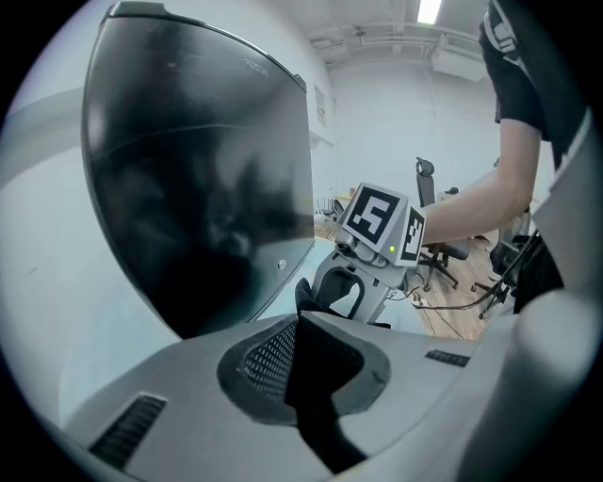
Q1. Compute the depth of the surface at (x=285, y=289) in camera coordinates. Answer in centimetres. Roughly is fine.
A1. 32

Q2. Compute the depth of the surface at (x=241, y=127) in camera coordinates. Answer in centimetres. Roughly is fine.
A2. 14

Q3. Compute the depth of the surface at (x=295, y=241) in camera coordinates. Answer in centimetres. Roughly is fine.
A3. 33

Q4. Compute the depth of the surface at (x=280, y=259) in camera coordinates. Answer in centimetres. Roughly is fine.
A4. 28

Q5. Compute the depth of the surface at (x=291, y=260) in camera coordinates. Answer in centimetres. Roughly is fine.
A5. 33

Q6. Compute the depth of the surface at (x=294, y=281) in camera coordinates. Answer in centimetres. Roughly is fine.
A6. 34

